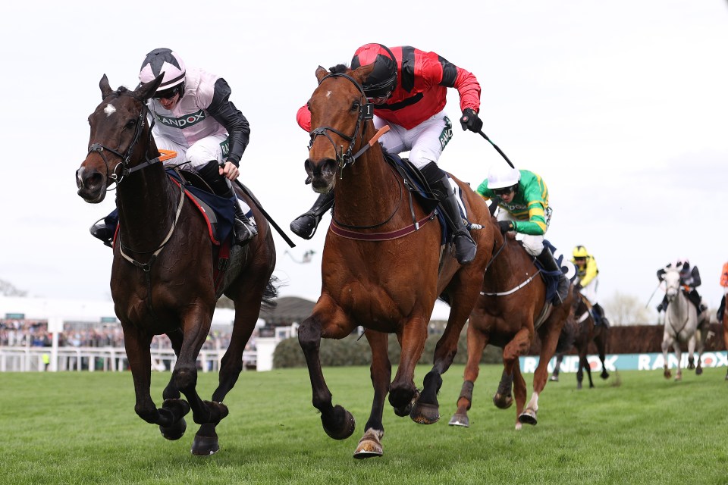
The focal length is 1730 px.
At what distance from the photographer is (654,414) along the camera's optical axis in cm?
2091

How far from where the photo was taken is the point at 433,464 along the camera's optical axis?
12.4 meters

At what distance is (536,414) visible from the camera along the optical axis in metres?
21.0

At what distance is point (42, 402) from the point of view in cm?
2991

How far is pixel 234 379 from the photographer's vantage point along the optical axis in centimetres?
1479

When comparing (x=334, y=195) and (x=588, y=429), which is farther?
(x=588, y=429)

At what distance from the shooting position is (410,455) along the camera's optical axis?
13.7 metres

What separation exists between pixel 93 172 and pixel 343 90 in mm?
1637

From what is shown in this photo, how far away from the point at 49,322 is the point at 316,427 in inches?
1223

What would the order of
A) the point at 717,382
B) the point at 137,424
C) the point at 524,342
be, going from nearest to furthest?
the point at 524,342 < the point at 137,424 < the point at 717,382

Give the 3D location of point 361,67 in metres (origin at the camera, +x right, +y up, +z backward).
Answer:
(-0.02, 1.15, -11.41)

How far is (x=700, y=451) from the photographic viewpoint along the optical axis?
13.9m

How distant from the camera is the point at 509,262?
1798 centimetres

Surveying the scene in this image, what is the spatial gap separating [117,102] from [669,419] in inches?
402

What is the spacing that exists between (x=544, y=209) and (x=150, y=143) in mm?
8050

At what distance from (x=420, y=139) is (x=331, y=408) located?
299 cm

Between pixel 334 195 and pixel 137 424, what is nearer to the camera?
pixel 334 195

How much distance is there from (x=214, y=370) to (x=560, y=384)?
1994 cm

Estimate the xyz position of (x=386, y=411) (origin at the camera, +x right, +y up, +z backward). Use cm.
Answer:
(30, -230, -2356)

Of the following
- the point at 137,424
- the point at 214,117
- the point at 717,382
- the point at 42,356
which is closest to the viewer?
the point at 214,117

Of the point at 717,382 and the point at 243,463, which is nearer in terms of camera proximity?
the point at 243,463

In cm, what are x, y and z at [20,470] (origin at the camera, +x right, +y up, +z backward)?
(-250, -166, -1262)

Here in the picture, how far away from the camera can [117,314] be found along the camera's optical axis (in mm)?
12234
